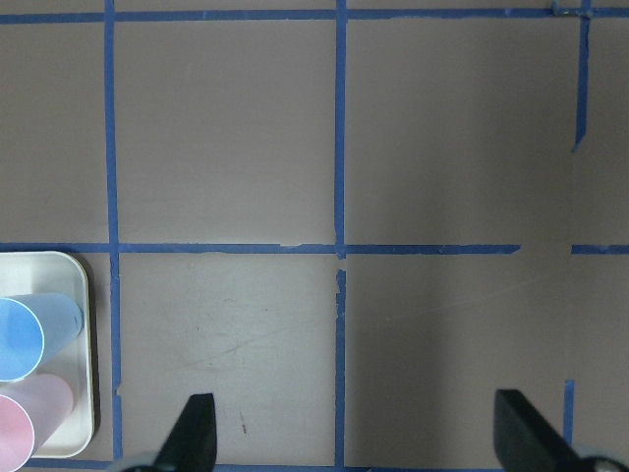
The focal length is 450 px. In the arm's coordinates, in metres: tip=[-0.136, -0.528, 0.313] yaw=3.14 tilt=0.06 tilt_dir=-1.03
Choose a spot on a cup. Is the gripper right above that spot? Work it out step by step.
Cup: pixel (40, 324)
Where the gripper would land: (339, 276)
Error right in the picture ≈ -0.274 m
Error up in the picture ≈ -0.030 m
Picture right, in the arm's axes = (cos(yaw), sin(yaw)) = (cos(3.14), sin(3.14)) = (-1.000, 0.002)
Picture up, in the arm's axes = (-sin(yaw), cos(yaw)) = (-0.002, -1.000)
Move = error right × picture right + error up × picture up = -0.274 × (-1.000, 0.002) + (-0.030) × (-0.002, -1.000) = (0.274, 0.029) m
Goal = tip + move = (-0.136, -0.528) + (0.274, 0.029) = (0.138, -0.499) m
Length of the move = √(0.274² + 0.029²) = 0.276 m
Lined up (within 0.02 m)? 0.276 ≥ 0.02, so no
